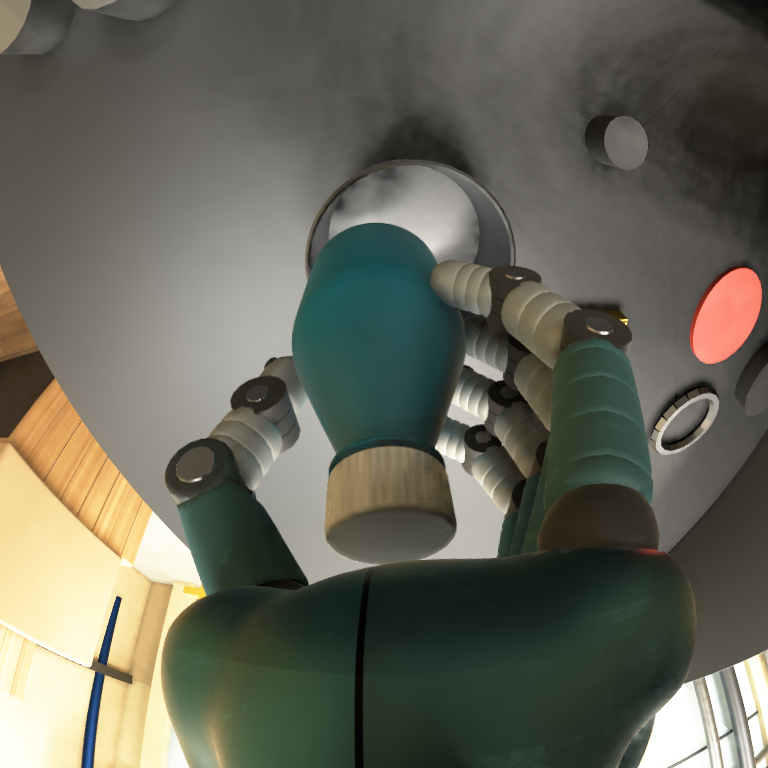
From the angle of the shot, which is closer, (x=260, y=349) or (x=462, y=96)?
(x=462, y=96)

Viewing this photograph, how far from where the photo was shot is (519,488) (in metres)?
0.123

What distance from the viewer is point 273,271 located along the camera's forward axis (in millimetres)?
255

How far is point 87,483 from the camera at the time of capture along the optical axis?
1051 mm

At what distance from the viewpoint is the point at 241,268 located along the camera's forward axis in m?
0.251

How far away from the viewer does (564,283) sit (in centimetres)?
26.3

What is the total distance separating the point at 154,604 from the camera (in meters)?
2.953

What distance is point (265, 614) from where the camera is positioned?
0.038 meters

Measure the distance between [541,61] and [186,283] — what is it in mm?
303

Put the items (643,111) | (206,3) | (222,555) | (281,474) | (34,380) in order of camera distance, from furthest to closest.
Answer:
(34,380) > (281,474) > (643,111) > (206,3) > (222,555)

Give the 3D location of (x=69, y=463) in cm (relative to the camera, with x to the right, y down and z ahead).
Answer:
(-112.9, 28.5, 97.4)

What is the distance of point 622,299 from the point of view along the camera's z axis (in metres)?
0.270

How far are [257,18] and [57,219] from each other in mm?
224

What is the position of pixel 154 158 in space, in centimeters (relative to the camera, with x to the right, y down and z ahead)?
(-16.1, -15.8, 19.2)

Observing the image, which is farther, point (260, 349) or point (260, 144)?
point (260, 349)

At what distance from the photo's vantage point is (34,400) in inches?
33.62

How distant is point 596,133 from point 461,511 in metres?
0.436

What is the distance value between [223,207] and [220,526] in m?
0.224

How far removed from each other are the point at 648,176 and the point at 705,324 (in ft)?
0.579

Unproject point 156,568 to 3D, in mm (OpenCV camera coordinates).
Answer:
(-2260, 1833, 2886)

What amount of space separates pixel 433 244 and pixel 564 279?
111 mm

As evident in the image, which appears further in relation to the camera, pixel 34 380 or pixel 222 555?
pixel 34 380

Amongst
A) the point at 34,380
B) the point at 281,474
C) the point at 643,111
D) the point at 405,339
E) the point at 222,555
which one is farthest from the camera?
the point at 34,380
